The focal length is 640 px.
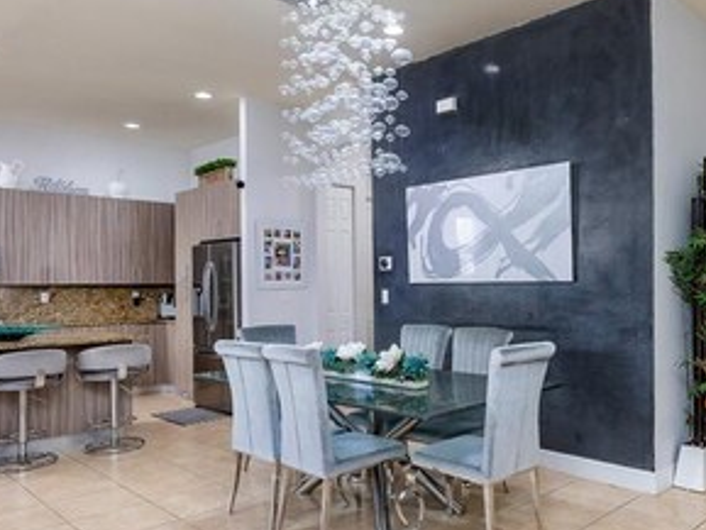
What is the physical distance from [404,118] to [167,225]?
13.1 feet

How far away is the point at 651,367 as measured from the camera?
3.60m

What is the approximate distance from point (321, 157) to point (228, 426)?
9.50 ft

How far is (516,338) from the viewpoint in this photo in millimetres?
4334

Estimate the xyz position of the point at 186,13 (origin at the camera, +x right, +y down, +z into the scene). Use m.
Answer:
(-1.02, -1.62, 4.39)

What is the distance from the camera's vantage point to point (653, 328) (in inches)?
142

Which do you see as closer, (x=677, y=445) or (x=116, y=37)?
(x=677, y=445)

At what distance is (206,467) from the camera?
4663 mm

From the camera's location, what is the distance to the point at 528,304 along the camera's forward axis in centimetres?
430

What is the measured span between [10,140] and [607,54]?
21.3 feet

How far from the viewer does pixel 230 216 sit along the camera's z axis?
6.51 metres

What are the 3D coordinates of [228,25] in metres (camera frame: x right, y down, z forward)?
(-0.80, -1.62, 4.55)

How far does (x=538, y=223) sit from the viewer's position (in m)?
4.22

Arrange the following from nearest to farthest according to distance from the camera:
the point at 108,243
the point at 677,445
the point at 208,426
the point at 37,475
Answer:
the point at 677,445
the point at 37,475
the point at 208,426
the point at 108,243

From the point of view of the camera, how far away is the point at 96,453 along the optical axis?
5.18 meters

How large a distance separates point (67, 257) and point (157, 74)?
2795mm

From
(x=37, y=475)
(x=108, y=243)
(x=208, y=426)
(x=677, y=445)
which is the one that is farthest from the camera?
(x=108, y=243)

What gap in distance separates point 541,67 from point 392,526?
3080mm

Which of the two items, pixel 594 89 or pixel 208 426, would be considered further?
pixel 208 426

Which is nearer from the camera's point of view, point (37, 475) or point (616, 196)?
point (616, 196)

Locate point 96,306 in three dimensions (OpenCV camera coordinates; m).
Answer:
(-2.89, 0.50, 7.97)

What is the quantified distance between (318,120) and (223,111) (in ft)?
10.1

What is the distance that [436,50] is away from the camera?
4.91 m
